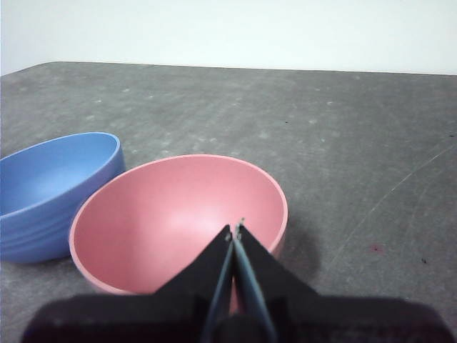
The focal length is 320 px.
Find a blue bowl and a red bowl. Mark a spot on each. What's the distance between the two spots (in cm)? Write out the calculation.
Blue bowl: at (50, 176), depth ≈ 34.3 cm
Red bowl: at (146, 224), depth ≈ 28.2 cm
Gap in the image plane ≈ 12.5 cm
Depth gap = 34.3 - 28.2 = 6.1 cm
Distance = √(gap in the image plane² + depth gap²) = √(12.5² + 6.1²) = 13.9 cm
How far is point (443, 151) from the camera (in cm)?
40.6
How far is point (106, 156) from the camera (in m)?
0.330
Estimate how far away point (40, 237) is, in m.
0.237
